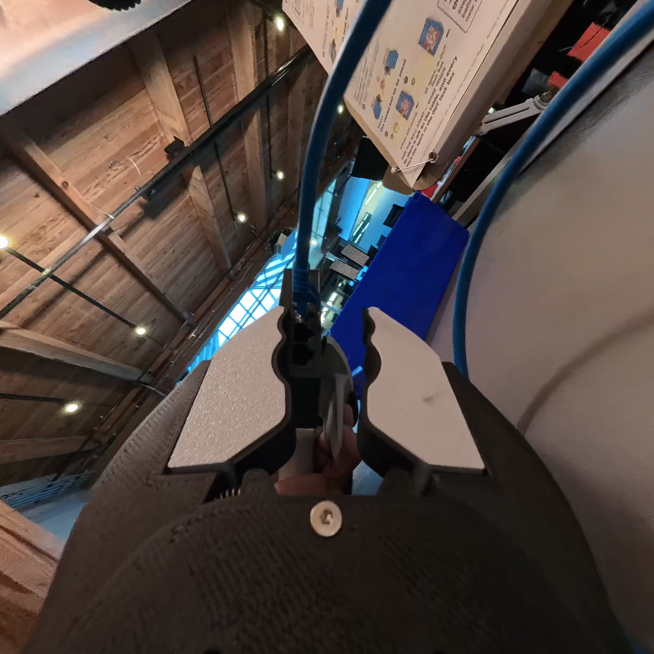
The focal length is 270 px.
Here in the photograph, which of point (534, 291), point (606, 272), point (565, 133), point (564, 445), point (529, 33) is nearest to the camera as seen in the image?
point (564, 445)

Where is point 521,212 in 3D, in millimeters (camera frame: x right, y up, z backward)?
(194, 114, -274)

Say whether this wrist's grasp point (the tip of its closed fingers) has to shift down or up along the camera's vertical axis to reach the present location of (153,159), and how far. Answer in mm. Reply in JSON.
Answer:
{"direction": "up", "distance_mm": 1830}

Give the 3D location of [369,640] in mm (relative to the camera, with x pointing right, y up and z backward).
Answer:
(6, -43, -38)

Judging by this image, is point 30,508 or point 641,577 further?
point 30,508

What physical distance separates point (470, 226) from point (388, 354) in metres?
0.438

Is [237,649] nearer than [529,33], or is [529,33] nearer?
[237,649]

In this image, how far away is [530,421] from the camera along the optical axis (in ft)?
0.410

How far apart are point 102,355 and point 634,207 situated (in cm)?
508.2

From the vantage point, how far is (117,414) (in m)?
4.651

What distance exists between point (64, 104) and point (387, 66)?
3050mm

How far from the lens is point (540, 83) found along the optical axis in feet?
4.856

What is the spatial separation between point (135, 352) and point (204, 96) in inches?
150.89

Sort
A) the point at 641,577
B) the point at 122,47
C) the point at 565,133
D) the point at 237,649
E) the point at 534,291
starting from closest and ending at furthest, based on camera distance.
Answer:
the point at 237,649, the point at 641,577, the point at 534,291, the point at 565,133, the point at 122,47

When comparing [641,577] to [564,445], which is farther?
[564,445]

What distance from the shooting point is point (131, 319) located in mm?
4084

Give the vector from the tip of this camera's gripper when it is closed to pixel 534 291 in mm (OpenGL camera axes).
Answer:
(135, 15, -33)

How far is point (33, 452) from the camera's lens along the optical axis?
3.414 meters

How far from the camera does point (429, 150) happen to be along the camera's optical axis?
331 mm

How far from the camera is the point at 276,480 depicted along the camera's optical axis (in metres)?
0.194

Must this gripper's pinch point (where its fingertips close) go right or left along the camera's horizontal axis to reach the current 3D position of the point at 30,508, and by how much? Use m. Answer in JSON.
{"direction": "left", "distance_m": 3.703}

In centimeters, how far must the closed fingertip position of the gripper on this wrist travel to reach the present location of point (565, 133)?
34.7

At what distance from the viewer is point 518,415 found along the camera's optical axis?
5.24 inches

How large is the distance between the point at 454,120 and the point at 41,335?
395.7cm

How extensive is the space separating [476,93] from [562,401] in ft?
0.968

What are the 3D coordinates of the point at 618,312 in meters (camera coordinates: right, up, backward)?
(0.122, 0.006, -0.115)

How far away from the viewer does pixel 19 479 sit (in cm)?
359.6
